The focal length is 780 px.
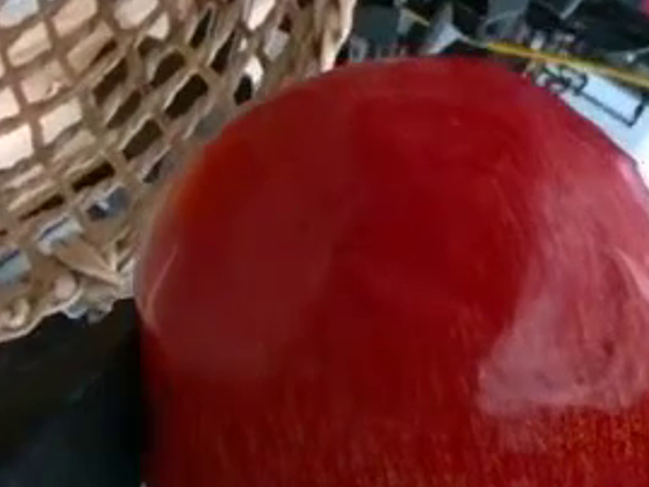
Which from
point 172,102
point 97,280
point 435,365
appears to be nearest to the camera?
point 435,365

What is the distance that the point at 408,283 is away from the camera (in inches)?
3.24

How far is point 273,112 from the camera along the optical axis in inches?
3.84

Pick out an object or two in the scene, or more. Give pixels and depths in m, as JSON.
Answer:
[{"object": "red pomegranate", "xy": [430, 338], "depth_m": 0.081}]

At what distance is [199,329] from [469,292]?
0.100 ft

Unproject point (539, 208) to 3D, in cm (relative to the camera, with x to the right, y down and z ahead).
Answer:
(2.4, -0.4, 8.5)

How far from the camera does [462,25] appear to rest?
0.445m

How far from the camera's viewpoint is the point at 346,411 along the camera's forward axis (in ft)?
0.266

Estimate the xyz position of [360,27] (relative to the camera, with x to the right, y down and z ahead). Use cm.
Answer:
(2.1, -12.5, 44.6)

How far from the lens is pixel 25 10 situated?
1.260 ft

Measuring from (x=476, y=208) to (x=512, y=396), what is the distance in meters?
0.020

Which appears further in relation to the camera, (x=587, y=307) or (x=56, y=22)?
(x=56, y=22)

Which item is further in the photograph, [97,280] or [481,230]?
[97,280]

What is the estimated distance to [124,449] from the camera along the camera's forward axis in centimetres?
9.3

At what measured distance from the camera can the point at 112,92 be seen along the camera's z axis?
1.191 feet

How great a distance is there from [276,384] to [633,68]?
39.73 inches

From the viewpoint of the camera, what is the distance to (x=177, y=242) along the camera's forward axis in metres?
0.095
